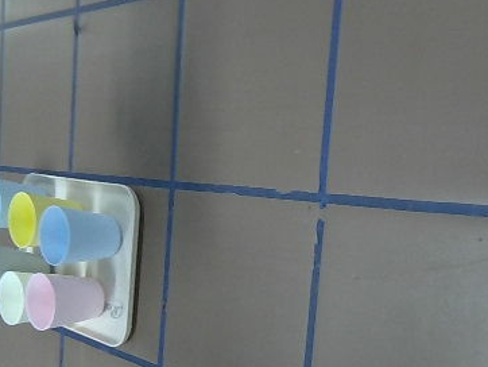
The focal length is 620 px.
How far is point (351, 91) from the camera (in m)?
0.606
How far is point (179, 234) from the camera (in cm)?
77.7
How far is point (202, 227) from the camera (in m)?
0.750
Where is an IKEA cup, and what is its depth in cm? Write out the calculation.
Position in the image: (74, 236)
Edges: (39, 235), (120, 235)
Size in the image = 120 - 39 = 81 px
True size ≈ 10.1 cm
Depth = focal length × true size / size in the image = 620 × 10.1 / 81 = 77.3 cm
